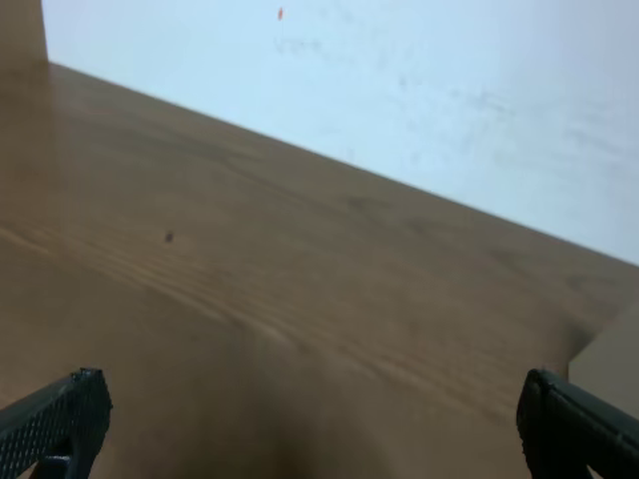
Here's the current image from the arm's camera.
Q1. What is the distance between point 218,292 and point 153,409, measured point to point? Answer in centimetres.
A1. ~12.1 cm.

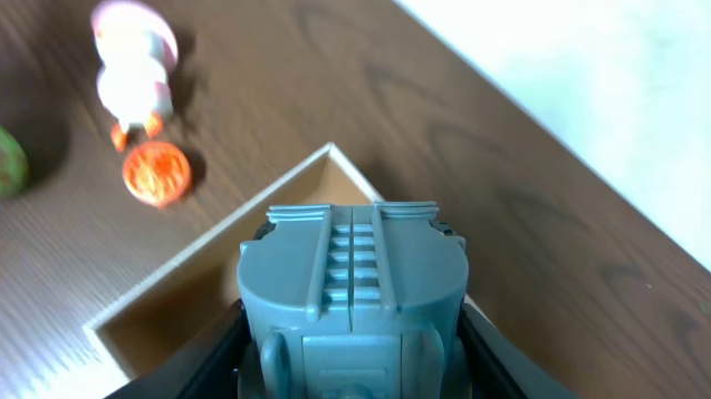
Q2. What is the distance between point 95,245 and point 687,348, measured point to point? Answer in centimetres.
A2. ~58.7 cm.

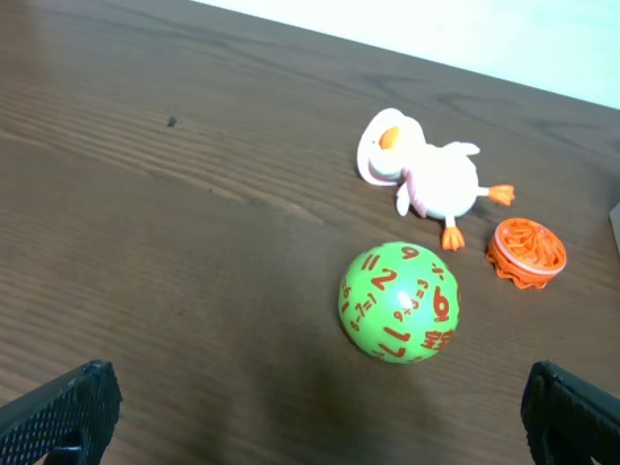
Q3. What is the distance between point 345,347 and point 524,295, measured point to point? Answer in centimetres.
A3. ~14.3 cm.

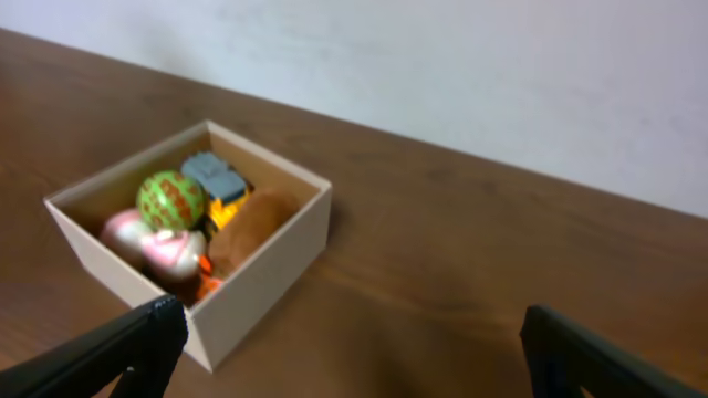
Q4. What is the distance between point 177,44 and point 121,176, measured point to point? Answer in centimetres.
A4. ~43.2 cm.

